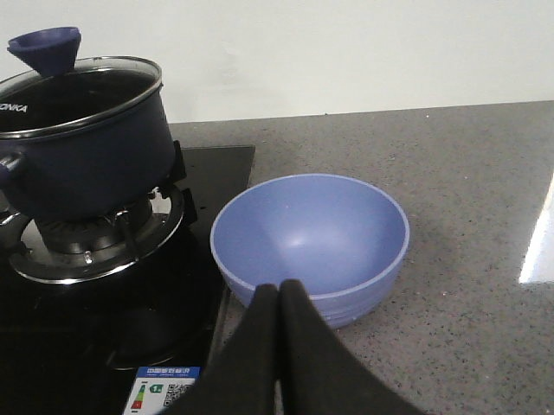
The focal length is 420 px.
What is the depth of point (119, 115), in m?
0.34
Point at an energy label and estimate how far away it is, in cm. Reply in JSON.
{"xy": [164, 388], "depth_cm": 30.1}
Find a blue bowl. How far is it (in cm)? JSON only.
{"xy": [311, 234], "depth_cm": 40.6}
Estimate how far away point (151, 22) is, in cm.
60.2
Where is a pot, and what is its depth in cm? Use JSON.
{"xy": [86, 163], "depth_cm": 34.4}
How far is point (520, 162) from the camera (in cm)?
50.6
